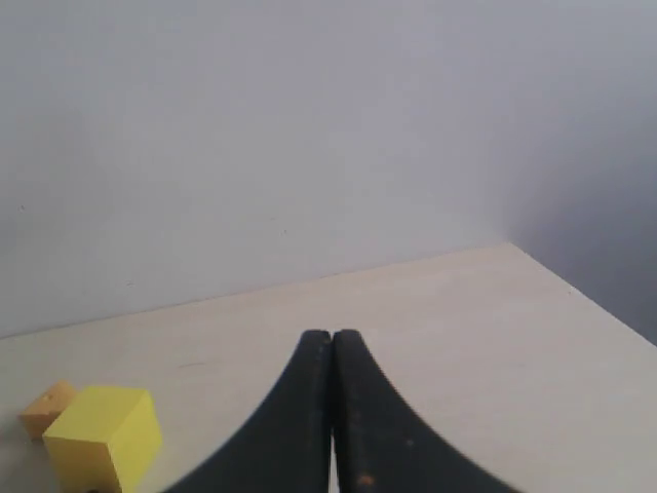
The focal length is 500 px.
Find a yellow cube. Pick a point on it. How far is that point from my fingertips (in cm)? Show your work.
Where the fingertips would meet: pixel (333, 368), depth ≈ 12.0 cm
Yellow cube: pixel (104, 437), depth ≈ 39.3 cm
Ahead = object depth - fingertip depth = 39.3 - 12.0 = 27.3 cm
Right of the fingertips ≈ -17.3 cm
Down from the fingertips ≈ 12.8 cm
Distance = sqrt(ahead^2 + right^2 + down^2) = sqrt(27.3^2 + (-17.3)^2 + 12.8^2) = 34.8 cm
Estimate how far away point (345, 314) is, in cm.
62.6
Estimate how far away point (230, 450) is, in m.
0.071
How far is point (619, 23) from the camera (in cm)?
66.2
